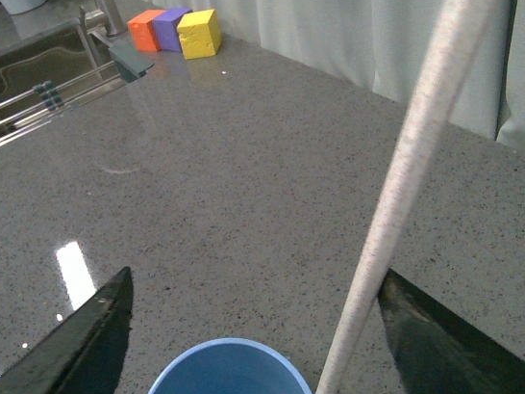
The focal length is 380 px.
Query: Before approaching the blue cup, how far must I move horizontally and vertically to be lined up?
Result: Left by 2 mm, then down by 107 mm
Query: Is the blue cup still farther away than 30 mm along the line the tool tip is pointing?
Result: Yes
